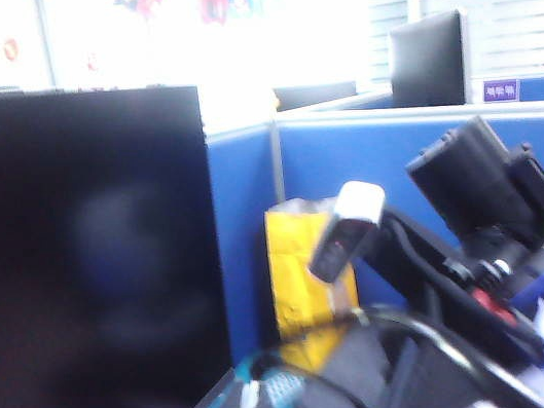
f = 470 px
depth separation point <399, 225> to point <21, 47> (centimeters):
312.9
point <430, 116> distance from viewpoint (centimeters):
70.8
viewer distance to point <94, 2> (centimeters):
297.9
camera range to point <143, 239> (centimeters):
44.3
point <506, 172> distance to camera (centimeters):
29.6
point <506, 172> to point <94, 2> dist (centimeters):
321.3
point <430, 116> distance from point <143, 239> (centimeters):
48.0
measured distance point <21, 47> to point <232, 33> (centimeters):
175.3
